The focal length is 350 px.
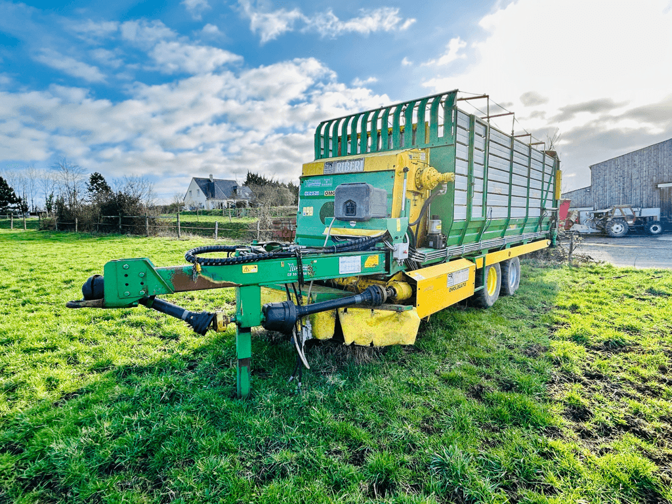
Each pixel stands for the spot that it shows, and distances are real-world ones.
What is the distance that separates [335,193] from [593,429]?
10.9 ft

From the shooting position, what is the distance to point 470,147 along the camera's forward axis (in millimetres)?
5004

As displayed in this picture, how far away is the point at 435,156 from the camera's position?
482 cm

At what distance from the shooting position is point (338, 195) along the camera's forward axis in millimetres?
4051

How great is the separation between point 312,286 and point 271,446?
7.07 feet

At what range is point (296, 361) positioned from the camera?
3664mm

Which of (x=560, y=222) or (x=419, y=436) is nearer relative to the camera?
(x=419, y=436)

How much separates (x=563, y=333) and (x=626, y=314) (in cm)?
177

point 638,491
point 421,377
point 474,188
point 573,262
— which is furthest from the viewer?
point 573,262

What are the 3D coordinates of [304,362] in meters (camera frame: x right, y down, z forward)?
(-0.29, 1.02, 3.20)

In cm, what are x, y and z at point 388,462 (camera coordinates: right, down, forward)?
(37, 146, 240)

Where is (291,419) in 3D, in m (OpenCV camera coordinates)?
(-0.37, 1.38, 2.87)

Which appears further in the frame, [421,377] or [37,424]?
[421,377]

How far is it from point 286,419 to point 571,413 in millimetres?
2527

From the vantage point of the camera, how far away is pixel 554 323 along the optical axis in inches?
218

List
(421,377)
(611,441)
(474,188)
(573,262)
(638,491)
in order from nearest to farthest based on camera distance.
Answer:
(638,491) → (611,441) → (421,377) → (474,188) → (573,262)

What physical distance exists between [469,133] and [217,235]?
51.3 feet

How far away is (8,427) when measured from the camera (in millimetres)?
2750

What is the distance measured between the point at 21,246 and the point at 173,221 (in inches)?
291

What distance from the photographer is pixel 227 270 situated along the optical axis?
9.31 ft

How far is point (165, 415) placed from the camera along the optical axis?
2893 mm

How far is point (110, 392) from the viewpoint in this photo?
325 cm

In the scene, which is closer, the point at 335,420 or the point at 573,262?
the point at 335,420
